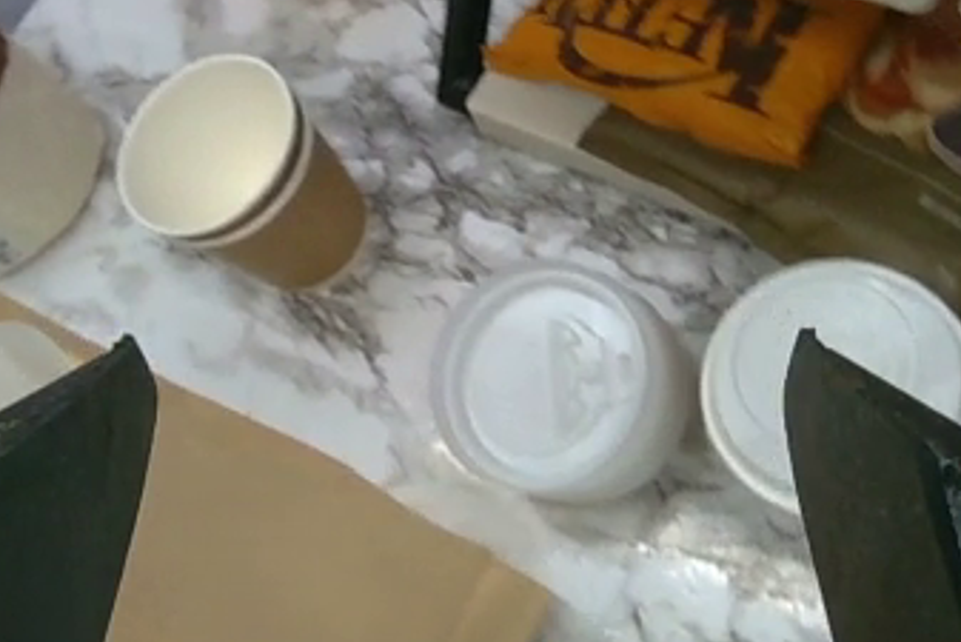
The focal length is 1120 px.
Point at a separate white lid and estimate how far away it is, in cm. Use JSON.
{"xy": [543, 369], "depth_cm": 45.3}
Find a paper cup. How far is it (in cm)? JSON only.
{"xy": [226, 169], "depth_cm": 47.6}
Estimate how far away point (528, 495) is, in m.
0.443
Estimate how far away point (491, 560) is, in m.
0.427
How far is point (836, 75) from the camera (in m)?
0.443
